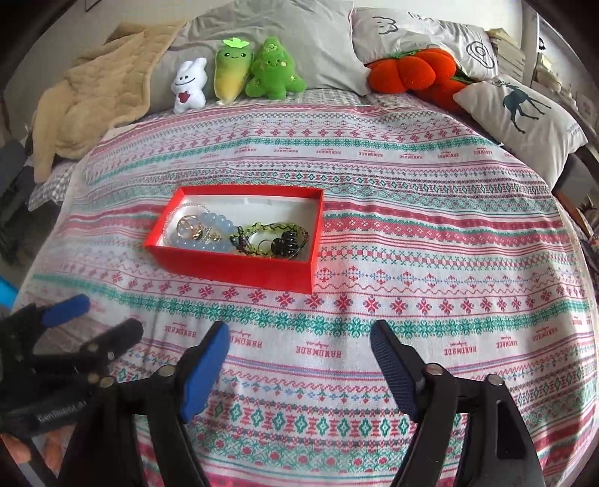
**Question:** Tell me if the cloth at pixel (x=412, y=225) is beyond 33 cm from the camera.
**Answer:** no

**Question:** Quick one: depth of the spot at (x=495, y=289), in centimeters?
**Answer:** 20.2 cm

**Question:** Estimate how far from the lens the spot at (x=374, y=81) is. Answer in centimeters.
**Answer:** 54.7 cm

**Question:** What distance separates the white rabbit at pixel (x=189, y=88) from the camera, in centimeters?
**Answer:** 46.8 cm

**Question:** For this image, determine the depth of the spot at (x=232, y=75). Answer in centimeters.
**Answer:** 46.0 cm

**Question:** Which of the spot at (x=268, y=290) or the spot at (x=299, y=66) is the shorter distance from the camera?
**Answer:** the spot at (x=268, y=290)

**Question:** How far do you reckon the white rabbit at pixel (x=189, y=88) is from the spot at (x=268, y=290), in centimeters?
**Answer:** 65.3 cm

